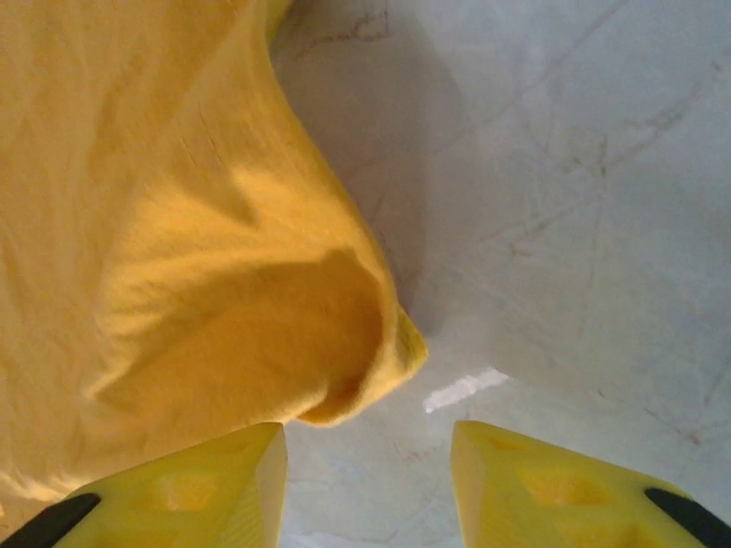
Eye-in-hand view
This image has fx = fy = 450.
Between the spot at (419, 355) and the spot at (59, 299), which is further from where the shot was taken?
the spot at (59, 299)

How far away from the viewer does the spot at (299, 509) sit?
16.1 centimetres

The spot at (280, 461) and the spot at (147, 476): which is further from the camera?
the spot at (280, 461)

